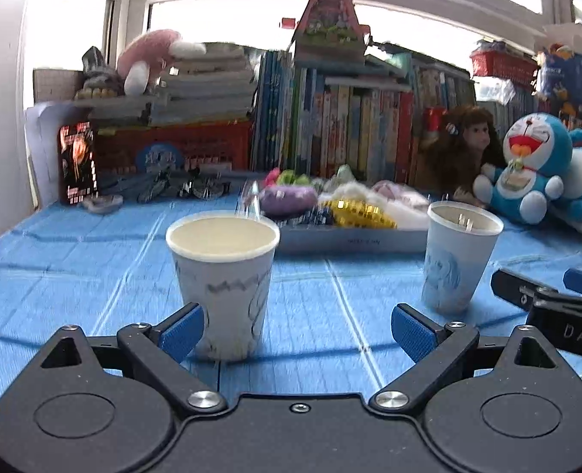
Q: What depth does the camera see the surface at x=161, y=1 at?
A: 666mm
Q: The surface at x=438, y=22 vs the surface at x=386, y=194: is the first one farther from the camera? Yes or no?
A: Yes
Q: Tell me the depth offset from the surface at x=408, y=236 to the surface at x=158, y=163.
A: 240mm
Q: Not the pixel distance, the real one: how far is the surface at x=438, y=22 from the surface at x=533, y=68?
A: 322mm
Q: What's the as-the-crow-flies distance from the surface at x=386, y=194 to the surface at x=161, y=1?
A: 808mm
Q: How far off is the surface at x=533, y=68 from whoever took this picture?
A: 639mm
